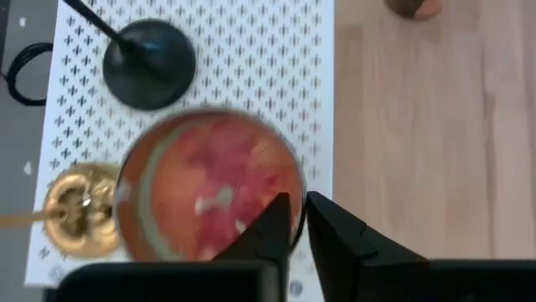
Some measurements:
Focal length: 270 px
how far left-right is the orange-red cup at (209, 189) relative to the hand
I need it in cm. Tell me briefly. From here, 3.5 cm left.
